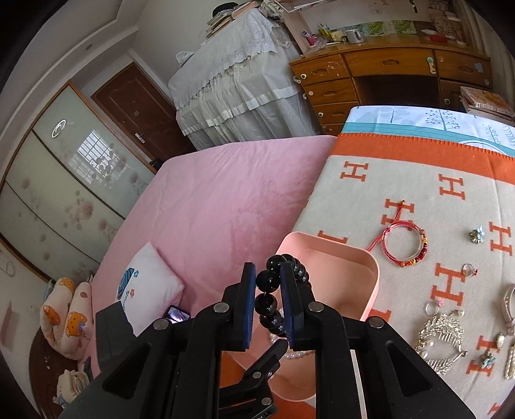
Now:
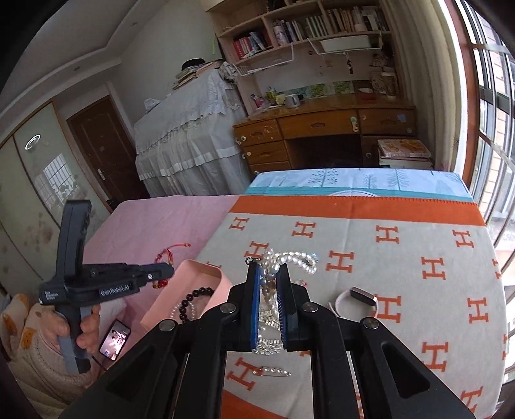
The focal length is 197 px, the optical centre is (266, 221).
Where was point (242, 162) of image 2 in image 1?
[302, 103]
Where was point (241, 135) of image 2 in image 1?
[300, 73]
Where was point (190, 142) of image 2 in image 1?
[239, 86]
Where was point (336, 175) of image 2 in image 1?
[454, 118]
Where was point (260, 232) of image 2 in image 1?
[394, 185]
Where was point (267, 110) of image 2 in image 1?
[325, 47]
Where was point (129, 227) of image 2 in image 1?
[178, 185]
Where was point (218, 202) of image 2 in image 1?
[292, 145]
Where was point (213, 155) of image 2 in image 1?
[269, 97]
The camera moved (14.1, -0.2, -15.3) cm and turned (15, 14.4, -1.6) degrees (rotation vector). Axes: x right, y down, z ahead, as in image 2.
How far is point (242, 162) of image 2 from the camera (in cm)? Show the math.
Same point in image 1: (302, 103)
Lens distortion: too large to triangulate
Depth ≈ 155.1 cm
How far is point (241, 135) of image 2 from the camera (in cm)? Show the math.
Same point in image 1: (300, 73)
Lens distortion: too large to triangulate
Depth ≈ 131.0 cm
